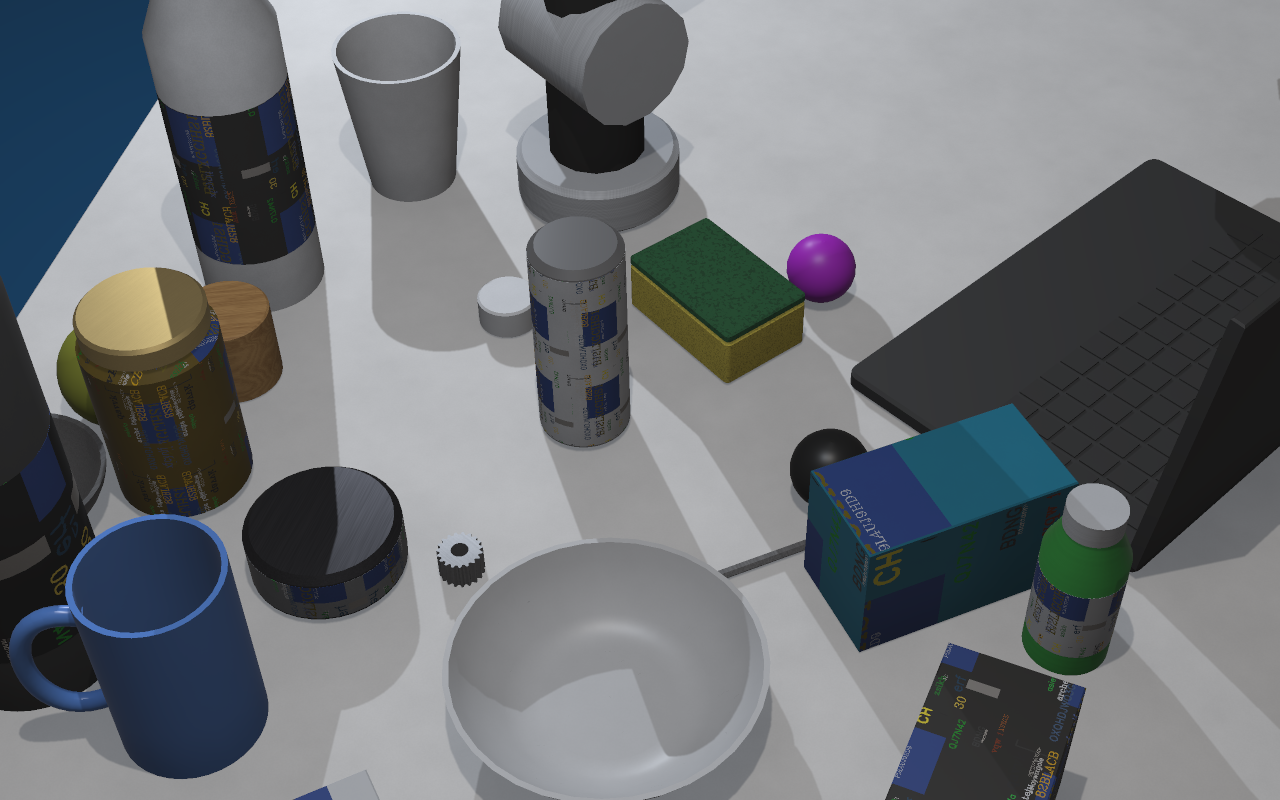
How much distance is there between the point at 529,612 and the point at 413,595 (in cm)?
7.2

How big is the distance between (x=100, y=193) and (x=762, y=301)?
0.47 meters

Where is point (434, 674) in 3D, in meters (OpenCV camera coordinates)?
(-0.105, 0.141, 0.900)

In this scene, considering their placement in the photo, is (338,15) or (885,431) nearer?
(885,431)

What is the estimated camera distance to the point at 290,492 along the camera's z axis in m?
0.94

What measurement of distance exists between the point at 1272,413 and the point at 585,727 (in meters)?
0.40

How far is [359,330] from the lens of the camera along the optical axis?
1.09 metres

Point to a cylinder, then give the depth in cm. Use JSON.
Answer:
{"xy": [505, 307], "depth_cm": 107.0}

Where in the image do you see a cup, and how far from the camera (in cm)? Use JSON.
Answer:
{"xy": [403, 111], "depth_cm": 111.5}

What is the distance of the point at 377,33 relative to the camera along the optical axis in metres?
1.16

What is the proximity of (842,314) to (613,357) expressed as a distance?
189 millimetres

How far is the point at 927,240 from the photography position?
3.738 ft

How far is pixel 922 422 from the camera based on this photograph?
1007 millimetres

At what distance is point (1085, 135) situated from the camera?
121.7 cm

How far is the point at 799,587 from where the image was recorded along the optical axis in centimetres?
93.6

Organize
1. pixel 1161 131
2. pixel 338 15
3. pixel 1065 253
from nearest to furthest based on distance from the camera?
pixel 1065 253 → pixel 1161 131 → pixel 338 15

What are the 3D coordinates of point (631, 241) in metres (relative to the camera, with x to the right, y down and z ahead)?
(-0.006, -0.103, 1.144)

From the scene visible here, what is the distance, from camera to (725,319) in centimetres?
102.9

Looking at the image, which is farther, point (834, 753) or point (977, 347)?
point (977, 347)
